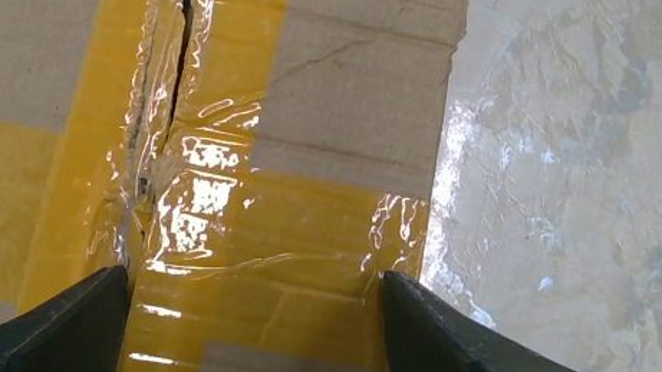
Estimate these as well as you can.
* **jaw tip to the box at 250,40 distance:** 7 cm
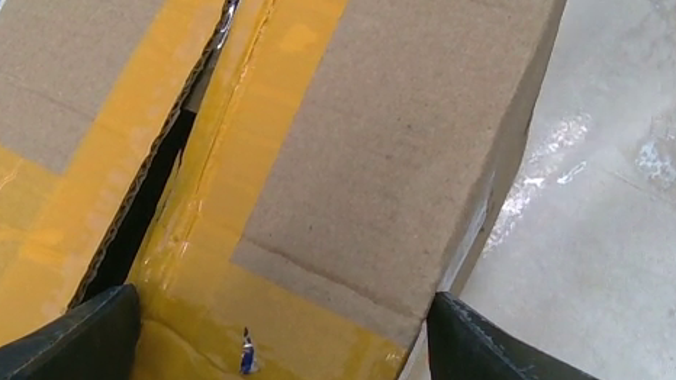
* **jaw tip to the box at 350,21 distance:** 7 cm
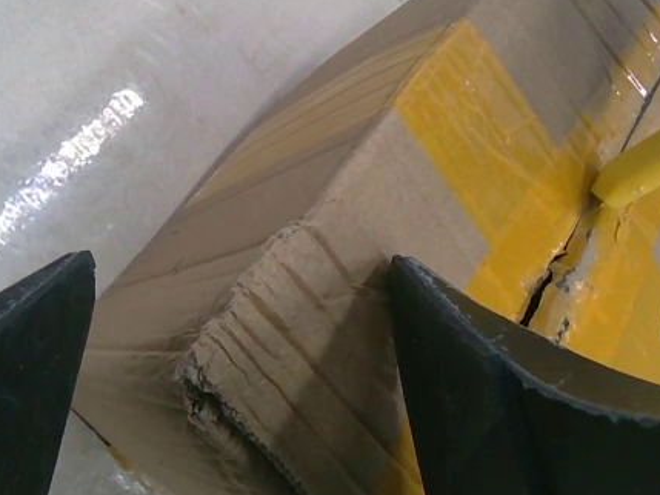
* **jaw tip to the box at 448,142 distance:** 7 cm
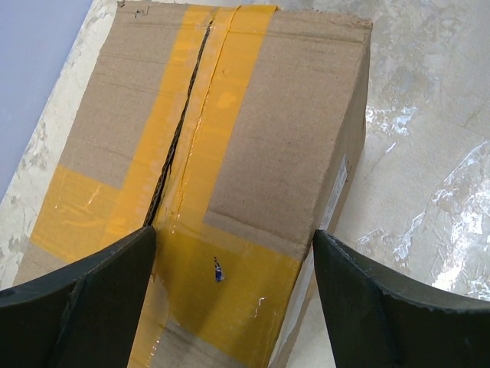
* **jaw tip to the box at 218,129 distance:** 5 cm
